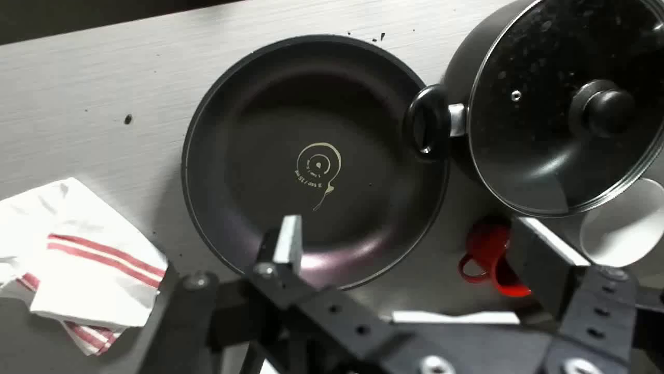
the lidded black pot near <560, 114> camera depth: 39.9 cm
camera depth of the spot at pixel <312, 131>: 47.1 cm
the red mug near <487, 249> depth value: 49.3 cm
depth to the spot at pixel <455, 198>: 53.3 cm
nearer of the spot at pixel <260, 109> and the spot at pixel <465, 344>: the spot at pixel <465, 344>
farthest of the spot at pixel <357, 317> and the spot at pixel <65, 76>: the spot at pixel <65, 76>
